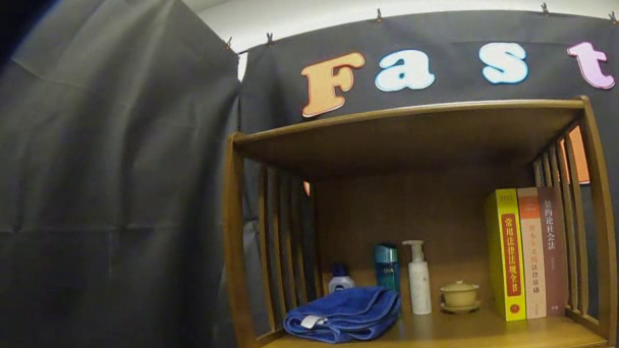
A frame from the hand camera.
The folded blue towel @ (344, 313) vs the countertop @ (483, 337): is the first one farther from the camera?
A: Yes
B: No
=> A
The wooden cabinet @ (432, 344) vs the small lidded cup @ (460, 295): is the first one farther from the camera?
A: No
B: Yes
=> A
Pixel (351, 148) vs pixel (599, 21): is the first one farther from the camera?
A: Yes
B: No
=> B
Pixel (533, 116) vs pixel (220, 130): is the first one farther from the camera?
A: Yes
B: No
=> B
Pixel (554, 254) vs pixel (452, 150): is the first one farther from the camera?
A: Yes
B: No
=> B
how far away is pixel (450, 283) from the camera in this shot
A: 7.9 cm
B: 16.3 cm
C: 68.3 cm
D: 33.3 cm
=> C
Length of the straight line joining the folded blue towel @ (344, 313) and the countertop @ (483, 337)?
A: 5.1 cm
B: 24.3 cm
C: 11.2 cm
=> B
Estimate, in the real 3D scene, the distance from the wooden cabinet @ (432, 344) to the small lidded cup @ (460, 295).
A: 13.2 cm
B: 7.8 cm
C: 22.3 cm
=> C
